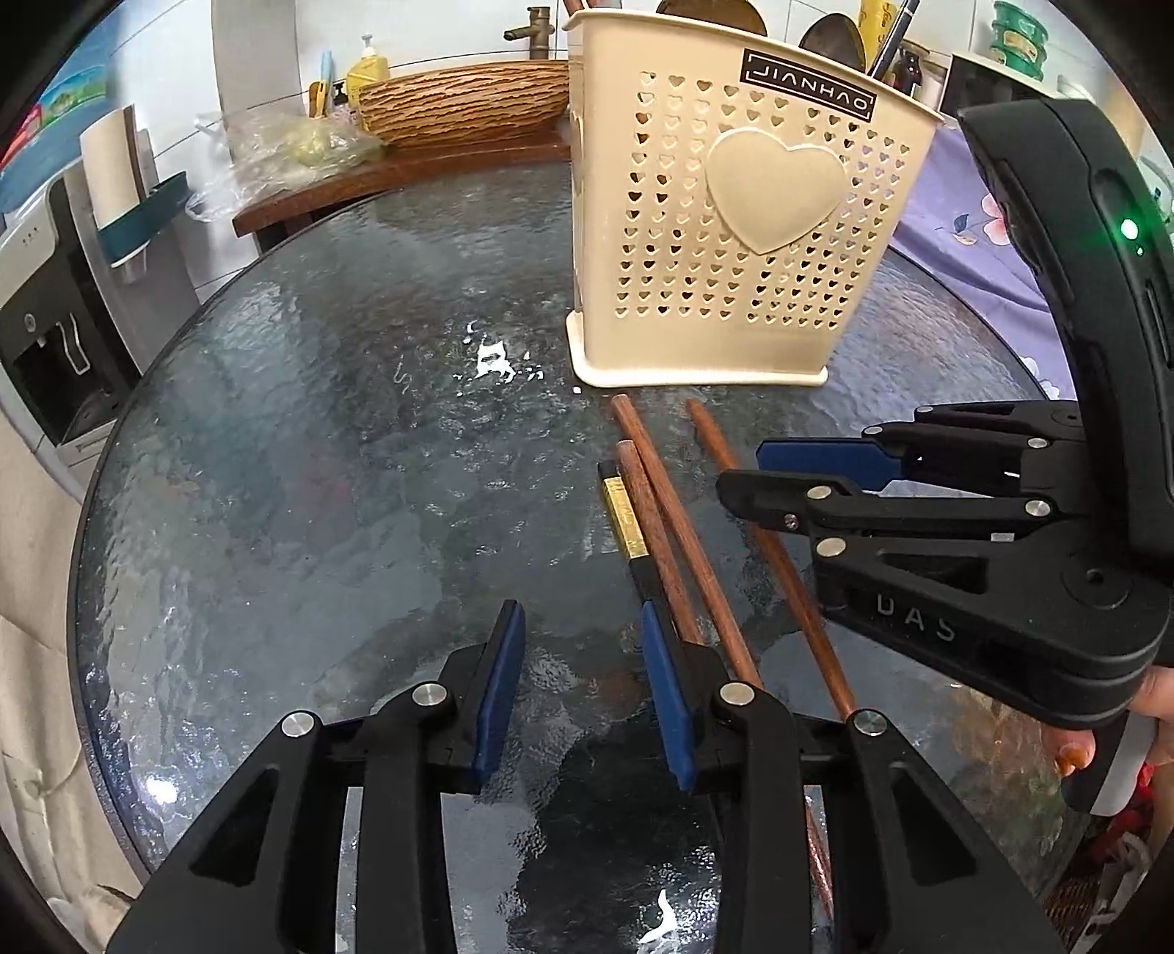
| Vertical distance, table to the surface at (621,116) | 0.118 meters. |
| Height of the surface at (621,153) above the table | 0.105 meters. |
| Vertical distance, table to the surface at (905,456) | 0.047 meters. |
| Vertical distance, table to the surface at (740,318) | 0.039 meters. |
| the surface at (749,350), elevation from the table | 0.021 meters. |
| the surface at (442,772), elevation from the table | 0.056 meters. |
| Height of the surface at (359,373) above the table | 0.000 meters. |
